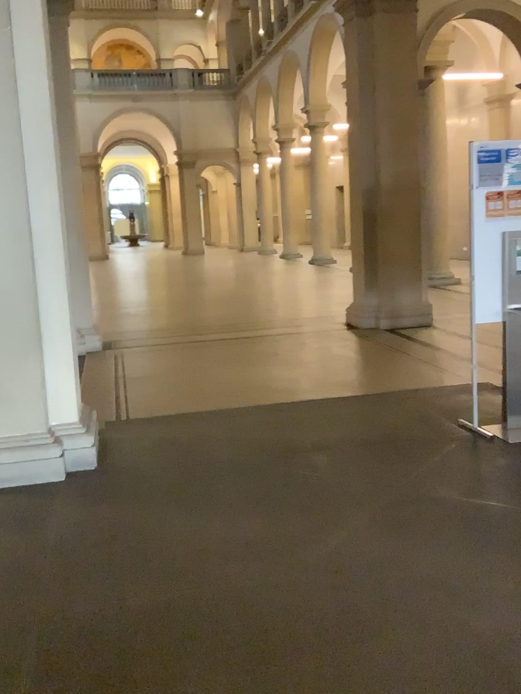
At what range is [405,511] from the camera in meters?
3.87

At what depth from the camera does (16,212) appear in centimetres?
450

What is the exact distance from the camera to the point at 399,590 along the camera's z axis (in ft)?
10.1

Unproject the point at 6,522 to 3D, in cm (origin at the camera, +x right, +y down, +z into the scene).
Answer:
(-131, 90, 402)

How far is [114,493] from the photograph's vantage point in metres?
4.36

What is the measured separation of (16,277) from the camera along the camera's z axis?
4564 millimetres

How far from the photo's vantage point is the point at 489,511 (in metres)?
3.79

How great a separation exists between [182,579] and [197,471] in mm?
1386

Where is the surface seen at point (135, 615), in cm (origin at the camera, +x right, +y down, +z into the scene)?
(-48, 103, 302)

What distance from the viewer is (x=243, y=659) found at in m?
2.70

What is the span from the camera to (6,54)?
4374 millimetres

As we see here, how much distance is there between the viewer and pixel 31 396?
471 cm

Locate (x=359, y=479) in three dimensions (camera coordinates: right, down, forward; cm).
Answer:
(56, 75, 436)
